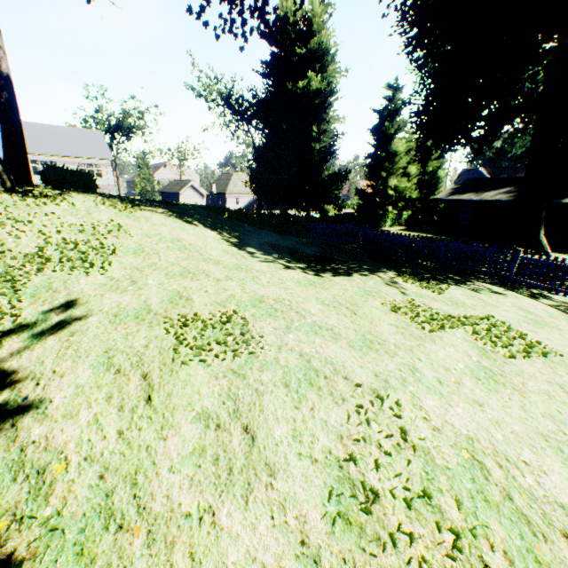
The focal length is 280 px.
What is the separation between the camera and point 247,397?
3.32 m

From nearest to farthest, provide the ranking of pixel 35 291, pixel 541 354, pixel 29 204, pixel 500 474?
pixel 500 474
pixel 35 291
pixel 541 354
pixel 29 204

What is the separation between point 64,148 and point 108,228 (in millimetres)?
42932

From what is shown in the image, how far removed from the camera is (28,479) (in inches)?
98.2

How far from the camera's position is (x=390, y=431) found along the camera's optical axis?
3281mm

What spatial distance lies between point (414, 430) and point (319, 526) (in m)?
1.52

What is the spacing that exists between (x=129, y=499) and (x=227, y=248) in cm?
738

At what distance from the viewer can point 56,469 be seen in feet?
8.29

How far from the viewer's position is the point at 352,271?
8789mm

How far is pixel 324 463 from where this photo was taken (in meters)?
2.91

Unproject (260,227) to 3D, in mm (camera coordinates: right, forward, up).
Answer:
(-2574, 31078, 6167)

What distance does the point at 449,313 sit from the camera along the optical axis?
21.6 ft

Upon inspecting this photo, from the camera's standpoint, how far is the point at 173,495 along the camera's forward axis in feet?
8.45

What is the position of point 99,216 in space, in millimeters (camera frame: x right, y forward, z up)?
(-5370, 8281, 1980)

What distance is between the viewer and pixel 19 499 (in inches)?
94.1

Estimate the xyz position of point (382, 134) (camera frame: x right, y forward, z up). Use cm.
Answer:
(1159, 3356, 1767)

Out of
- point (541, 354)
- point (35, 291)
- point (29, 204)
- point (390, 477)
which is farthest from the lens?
point (29, 204)

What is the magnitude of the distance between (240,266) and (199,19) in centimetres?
1293

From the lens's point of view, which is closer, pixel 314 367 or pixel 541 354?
pixel 314 367

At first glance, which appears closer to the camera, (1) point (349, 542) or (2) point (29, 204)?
(1) point (349, 542)

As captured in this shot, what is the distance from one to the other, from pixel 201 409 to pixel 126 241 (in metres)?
5.77

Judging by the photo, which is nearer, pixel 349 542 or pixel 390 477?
pixel 349 542

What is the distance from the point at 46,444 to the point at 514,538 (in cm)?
456
